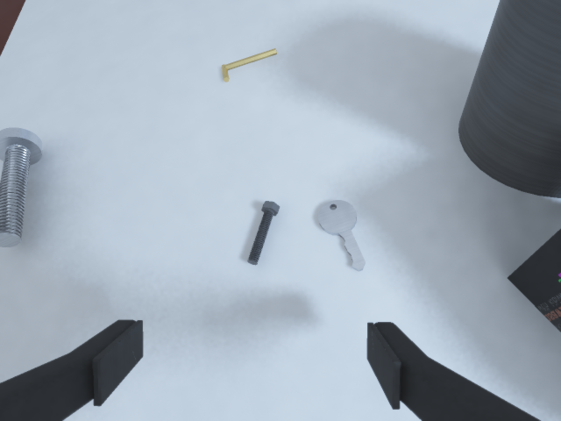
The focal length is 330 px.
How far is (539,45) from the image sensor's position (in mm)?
122

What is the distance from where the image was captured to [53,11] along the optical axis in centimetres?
43.2

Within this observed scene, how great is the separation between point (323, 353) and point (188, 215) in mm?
118

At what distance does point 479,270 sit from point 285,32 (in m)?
0.250

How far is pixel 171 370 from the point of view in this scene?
0.165 metres

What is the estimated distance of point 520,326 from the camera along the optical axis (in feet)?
0.468

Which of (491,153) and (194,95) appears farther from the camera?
(194,95)

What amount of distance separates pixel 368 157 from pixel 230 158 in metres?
0.093

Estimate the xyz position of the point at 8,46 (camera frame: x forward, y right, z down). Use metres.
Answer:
(0.407, -0.336, -0.203)

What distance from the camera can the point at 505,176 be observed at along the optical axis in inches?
6.81

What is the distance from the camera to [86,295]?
19.8 cm

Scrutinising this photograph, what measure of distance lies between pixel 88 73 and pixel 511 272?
388 mm

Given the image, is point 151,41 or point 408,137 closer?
point 408,137

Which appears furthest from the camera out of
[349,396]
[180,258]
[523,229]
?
[180,258]

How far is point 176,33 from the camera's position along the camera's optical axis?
13.15 inches

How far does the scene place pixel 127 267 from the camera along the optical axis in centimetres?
20.2

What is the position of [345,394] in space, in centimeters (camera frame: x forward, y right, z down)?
(14.4, 2.8, 8.0)
